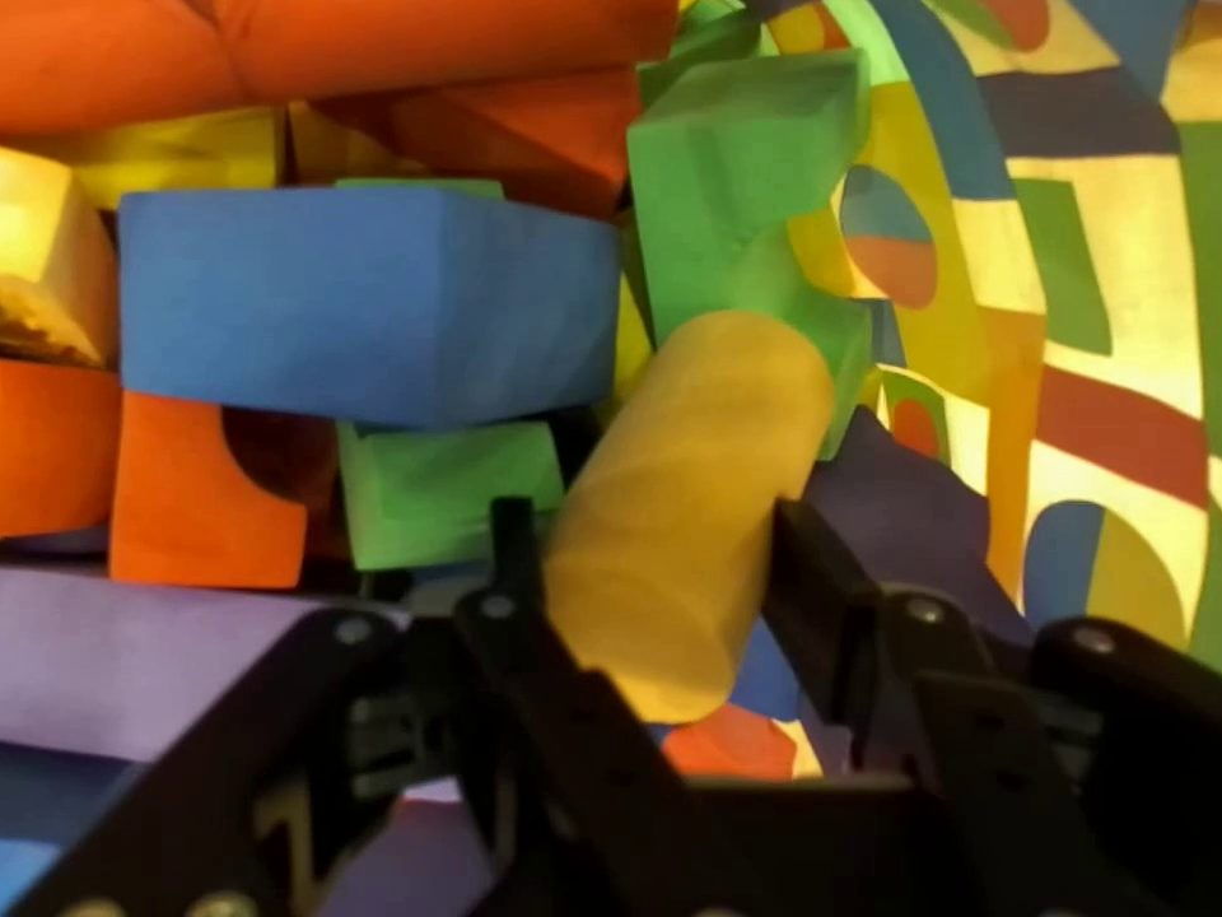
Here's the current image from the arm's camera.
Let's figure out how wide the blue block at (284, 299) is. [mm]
40
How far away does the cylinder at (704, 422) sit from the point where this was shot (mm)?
168
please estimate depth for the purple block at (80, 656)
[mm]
204
